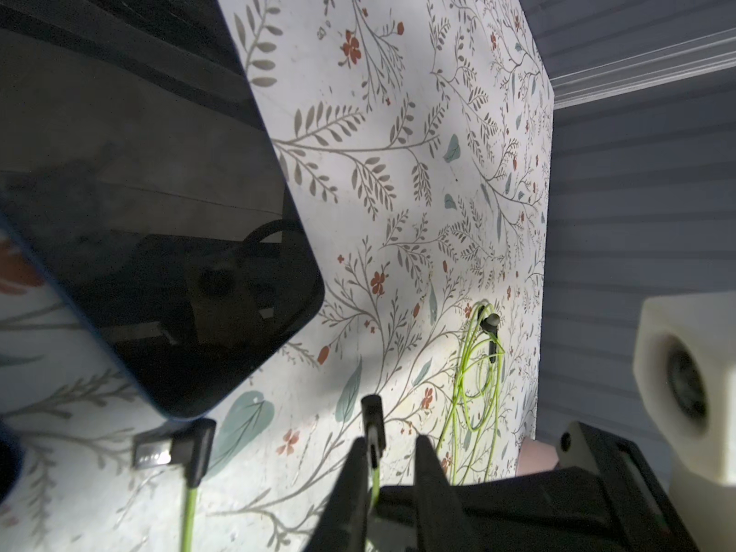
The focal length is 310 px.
Query: Which is nearer to the camera, would you say: point (x=85, y=274) or point (x=224, y=251)? Reply in plain English.
Result: That's point (x=85, y=274).
Query: Need depth of point (x=415, y=489) from the camera. Report lengths in cm. Reply in plain English.
Result: 8.3 centimetres or so.
Query: Checking: how far is point (x=340, y=327) from my camera right now? Report lengths in cm. Reply in plain English.
Result: It's 15.8 centimetres away.
